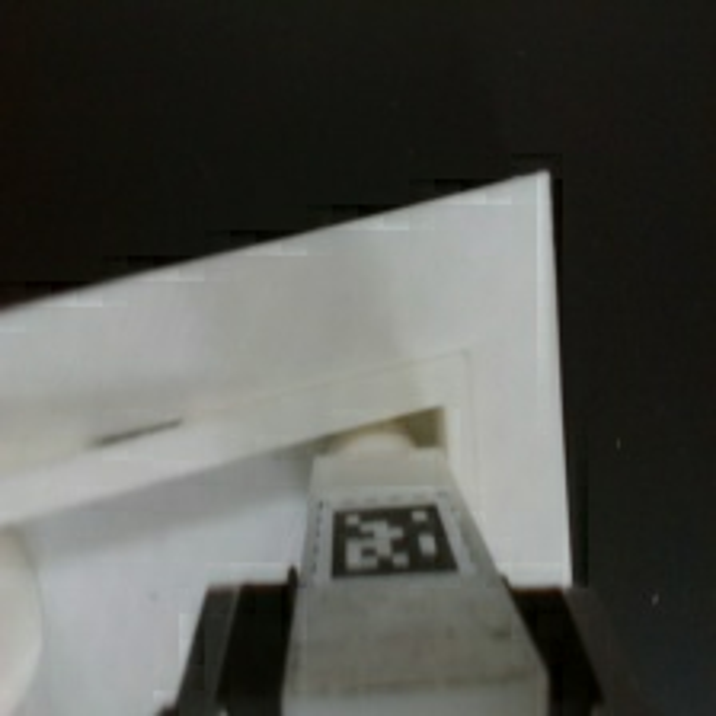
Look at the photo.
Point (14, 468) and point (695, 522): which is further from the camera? point (695, 522)
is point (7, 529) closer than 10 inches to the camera yep
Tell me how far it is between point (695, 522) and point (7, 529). about 7.7 inches
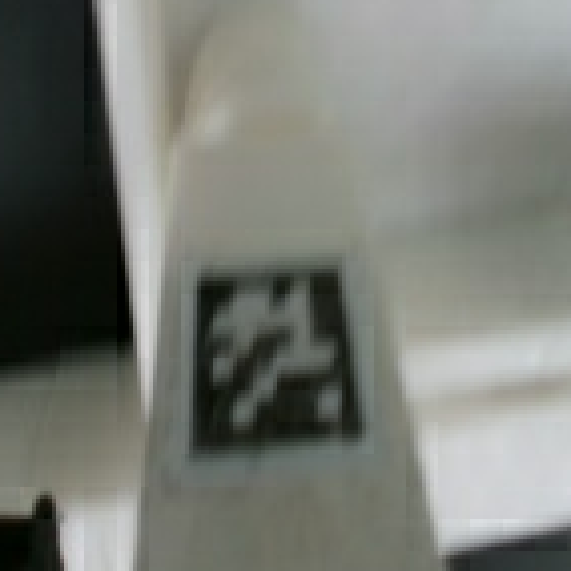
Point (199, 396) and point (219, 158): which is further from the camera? point (219, 158)
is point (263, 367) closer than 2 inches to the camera nope
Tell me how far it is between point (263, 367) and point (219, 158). about 1.3 inches
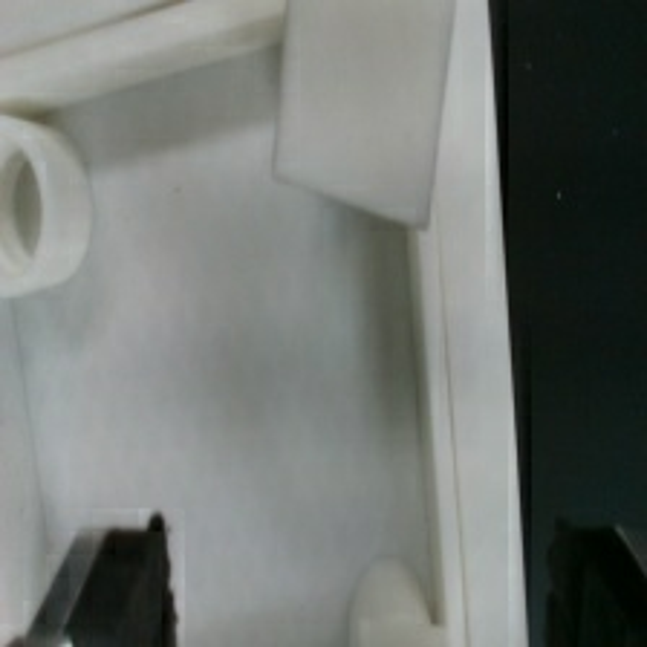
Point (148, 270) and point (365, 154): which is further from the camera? point (148, 270)
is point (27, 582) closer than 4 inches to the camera nope
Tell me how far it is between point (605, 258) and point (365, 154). about 5.2 inches
